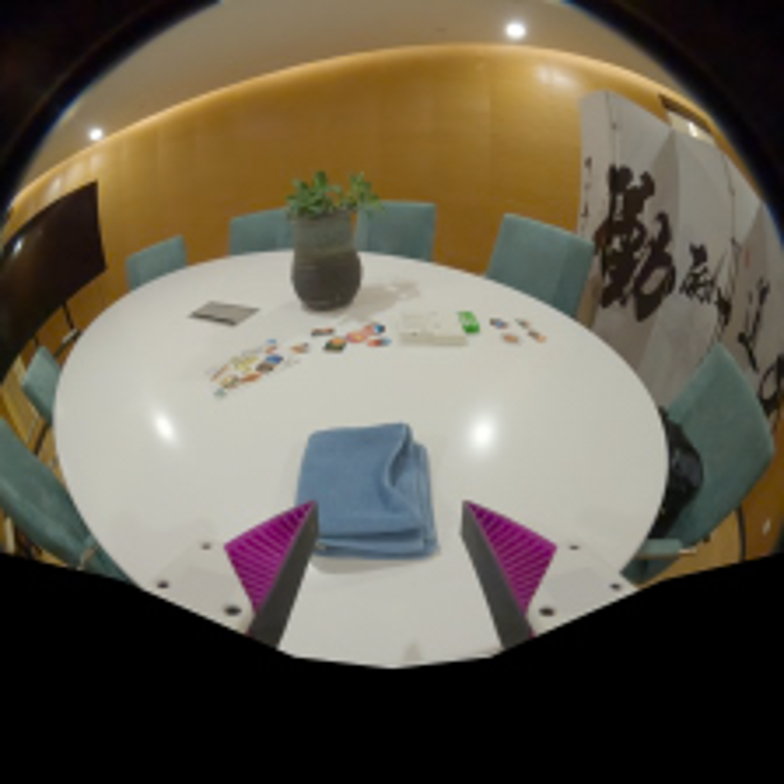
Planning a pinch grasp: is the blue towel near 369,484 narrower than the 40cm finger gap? Yes.
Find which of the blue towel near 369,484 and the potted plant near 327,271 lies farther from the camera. potted plant
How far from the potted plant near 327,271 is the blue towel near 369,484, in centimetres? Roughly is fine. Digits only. 58
